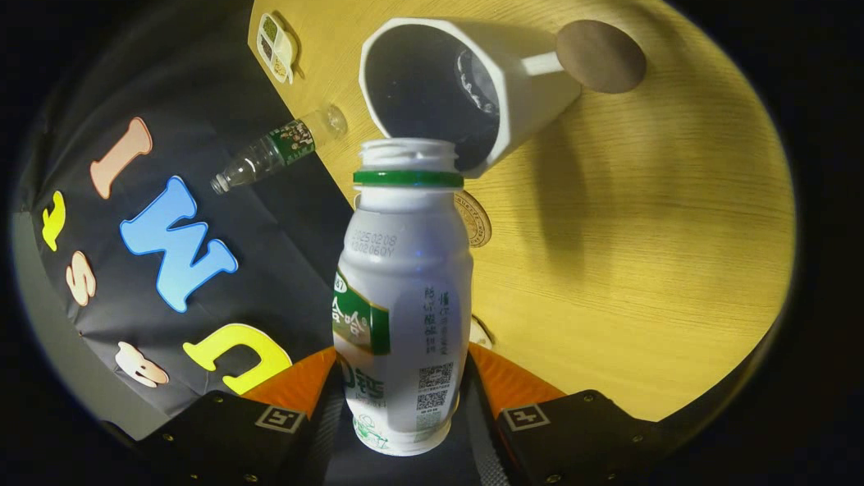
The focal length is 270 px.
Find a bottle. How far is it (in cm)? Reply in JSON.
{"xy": [405, 262], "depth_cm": 8.1}
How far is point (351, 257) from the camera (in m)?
0.088
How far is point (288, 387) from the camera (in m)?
0.083
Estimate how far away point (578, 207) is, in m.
0.179
